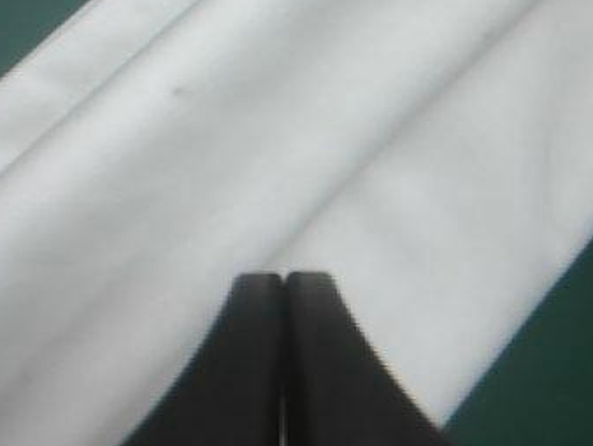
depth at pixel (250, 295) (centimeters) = 10.9
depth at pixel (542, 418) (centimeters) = 24.3
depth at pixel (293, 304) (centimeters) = 10.6
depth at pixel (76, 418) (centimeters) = 19.3
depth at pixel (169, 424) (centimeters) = 8.2
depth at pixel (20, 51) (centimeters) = 20.7
